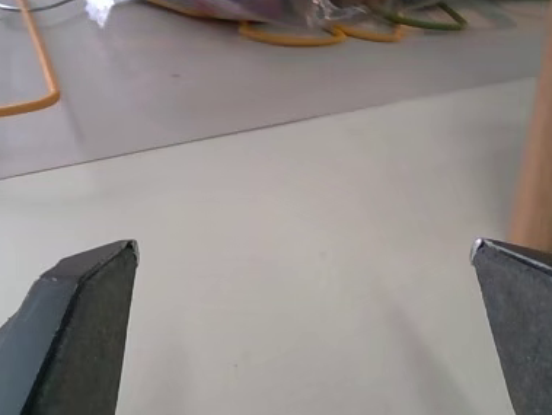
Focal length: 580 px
1. How far away does the spot at pixel (522, 390) sit from the point where this was shot?
Close to 8.8 cm.
2. How far back from the lens is the spot at pixel (321, 358)?
Estimated at 15.7 cm.
3. What's the straight distance from the spot at pixel (353, 176) over to the spot at pixel (258, 360)?
About 9.8 cm apart.
4. Camera distance of the spot at pixel (258, 360)?
Somewhere near 15.7 cm.
5. Is the spot at pixel (107, 280) or is the spot at pixel (66, 201) the farther one from the camera?
The spot at pixel (66, 201) is further.
6. distance from camera to the spot at pixel (280, 157)?
Estimated at 24.3 cm.
